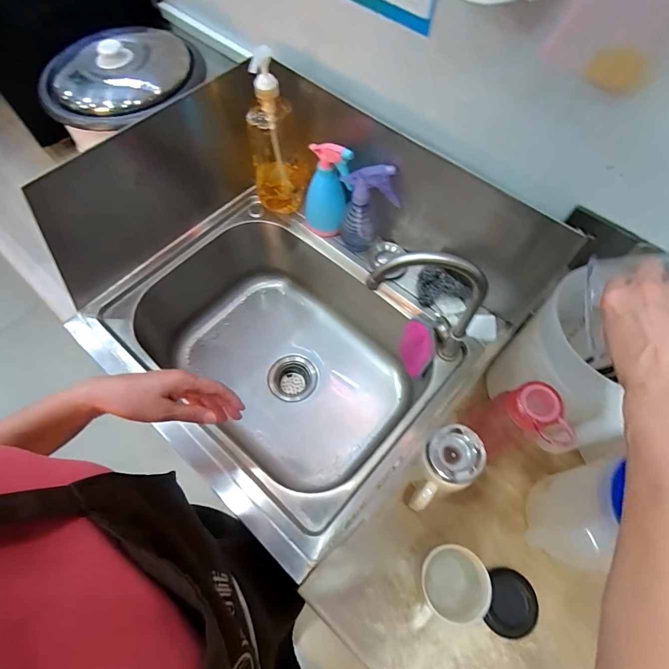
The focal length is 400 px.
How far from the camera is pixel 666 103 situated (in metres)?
0.419

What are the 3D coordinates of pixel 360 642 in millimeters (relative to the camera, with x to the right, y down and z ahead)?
(35, 415, 535)

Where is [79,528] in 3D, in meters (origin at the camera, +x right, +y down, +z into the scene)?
(-0.159, 0.121, 0.248)

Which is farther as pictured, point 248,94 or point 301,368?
point 301,368

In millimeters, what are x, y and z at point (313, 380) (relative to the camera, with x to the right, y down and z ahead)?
(-49, 106, 915)

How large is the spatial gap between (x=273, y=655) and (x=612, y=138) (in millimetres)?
731

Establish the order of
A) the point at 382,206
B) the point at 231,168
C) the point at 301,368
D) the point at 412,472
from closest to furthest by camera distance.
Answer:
the point at 412,472, the point at 382,206, the point at 231,168, the point at 301,368

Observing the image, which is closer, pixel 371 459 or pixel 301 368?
pixel 371 459

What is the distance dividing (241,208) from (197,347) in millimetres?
341

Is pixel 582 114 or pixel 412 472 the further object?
pixel 412 472

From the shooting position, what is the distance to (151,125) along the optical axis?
0.649 m

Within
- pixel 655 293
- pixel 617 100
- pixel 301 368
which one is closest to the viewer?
pixel 655 293

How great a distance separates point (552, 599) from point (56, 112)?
1.080 metres

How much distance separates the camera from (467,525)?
60.9 cm

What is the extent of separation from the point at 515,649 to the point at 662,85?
2.296 feet

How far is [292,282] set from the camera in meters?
0.993

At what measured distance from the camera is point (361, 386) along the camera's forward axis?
35.07 inches

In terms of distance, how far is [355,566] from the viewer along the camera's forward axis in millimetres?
567

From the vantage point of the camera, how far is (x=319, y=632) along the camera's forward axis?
4.045 feet

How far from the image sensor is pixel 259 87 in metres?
0.642

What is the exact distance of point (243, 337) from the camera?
96.5cm

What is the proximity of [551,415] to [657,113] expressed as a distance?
34.8 cm

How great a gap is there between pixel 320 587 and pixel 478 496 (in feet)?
0.901
